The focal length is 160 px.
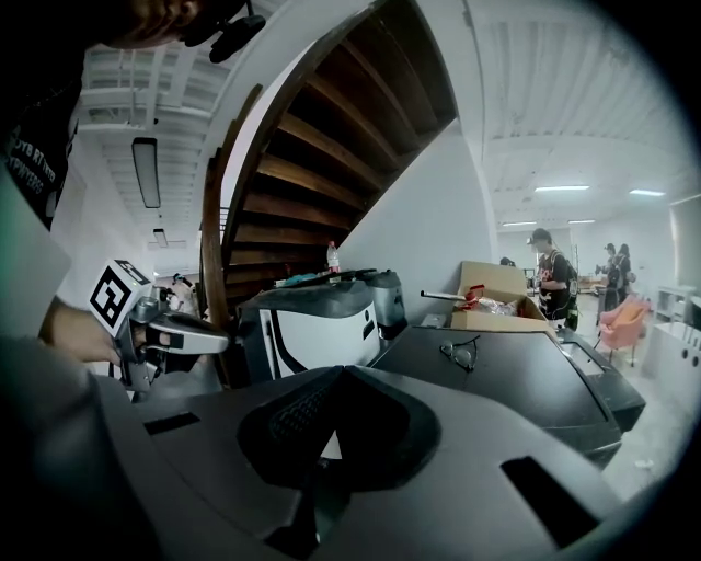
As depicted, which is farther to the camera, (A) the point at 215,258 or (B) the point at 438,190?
(B) the point at 438,190

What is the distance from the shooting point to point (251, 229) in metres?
1.20

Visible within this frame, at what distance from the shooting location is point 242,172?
811mm

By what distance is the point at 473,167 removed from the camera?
116.5cm

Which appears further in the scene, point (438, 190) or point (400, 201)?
point (400, 201)

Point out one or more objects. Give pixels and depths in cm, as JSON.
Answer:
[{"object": "wooden staircase", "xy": [317, 142], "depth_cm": 85.8}]

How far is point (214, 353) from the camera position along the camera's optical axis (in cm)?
16.5

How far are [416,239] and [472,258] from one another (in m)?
0.57

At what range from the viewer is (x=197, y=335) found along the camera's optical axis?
153 mm

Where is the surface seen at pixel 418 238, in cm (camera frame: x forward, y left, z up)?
(155.3, -71.0, 43.6)

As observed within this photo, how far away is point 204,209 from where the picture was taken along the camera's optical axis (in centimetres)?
109.3

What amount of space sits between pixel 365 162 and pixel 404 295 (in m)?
1.38

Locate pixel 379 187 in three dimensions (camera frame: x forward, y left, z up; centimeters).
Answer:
(152.9, -31.9, 95.4)

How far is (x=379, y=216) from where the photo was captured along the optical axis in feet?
5.62

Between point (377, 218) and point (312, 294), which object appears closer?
point (312, 294)

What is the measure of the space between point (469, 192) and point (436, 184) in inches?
12.78

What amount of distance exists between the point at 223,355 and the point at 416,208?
223.7 centimetres

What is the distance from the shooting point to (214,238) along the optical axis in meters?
1.15
